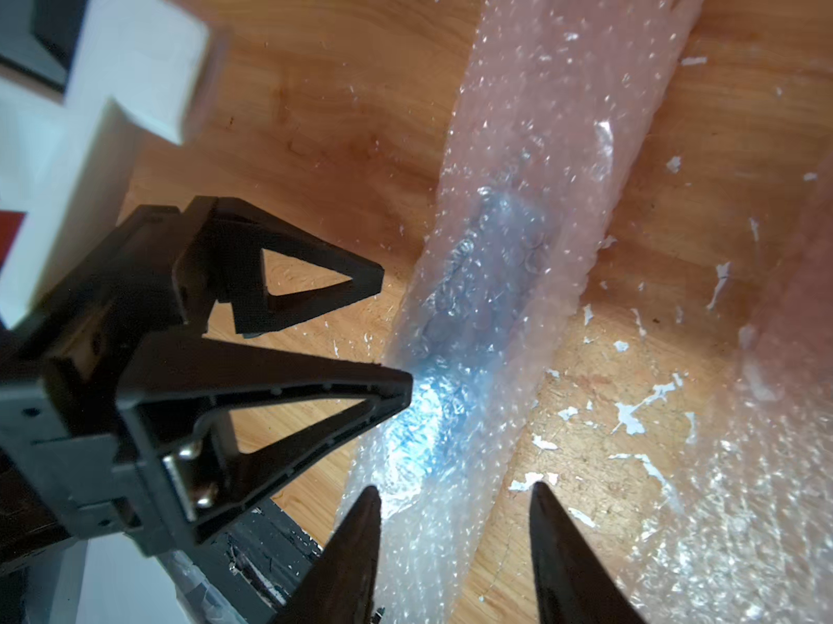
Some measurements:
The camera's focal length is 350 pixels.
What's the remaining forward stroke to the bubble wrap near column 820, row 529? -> Looks like 3.1cm.
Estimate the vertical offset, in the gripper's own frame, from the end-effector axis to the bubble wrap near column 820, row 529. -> The gripper should go 5.8cm down.
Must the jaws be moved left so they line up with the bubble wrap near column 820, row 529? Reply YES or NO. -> NO.
